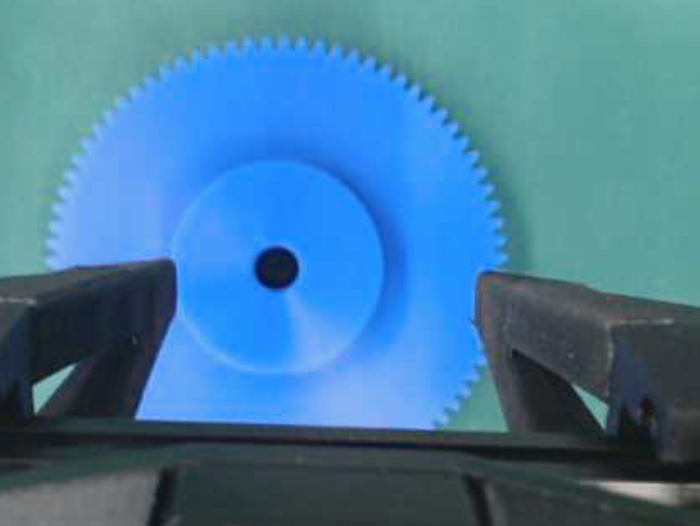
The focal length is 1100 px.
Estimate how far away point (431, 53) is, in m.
0.29
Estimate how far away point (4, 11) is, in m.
0.29
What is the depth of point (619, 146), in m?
0.29
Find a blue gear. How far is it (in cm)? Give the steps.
Pixel: (314, 199)
Opposite edges: (52, 224), (502, 239)
Size in the image = √((502 - 52)² + (239 - 224)²) = 450 px
Actual size ≈ 11.8 cm
Distance = focal length · actual size / size in the image = 1100 · 11.8 / 450 = 28.8 cm
